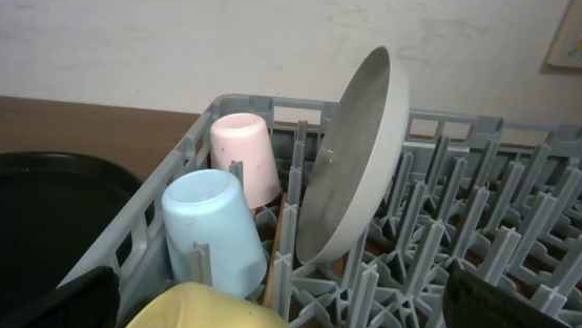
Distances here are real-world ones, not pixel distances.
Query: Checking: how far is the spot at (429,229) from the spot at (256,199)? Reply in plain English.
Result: The distance is about 17 centimetres.
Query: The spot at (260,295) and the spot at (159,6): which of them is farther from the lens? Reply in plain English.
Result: The farther one is the spot at (159,6).
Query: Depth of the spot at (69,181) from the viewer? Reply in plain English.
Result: 41 centimetres from the camera.
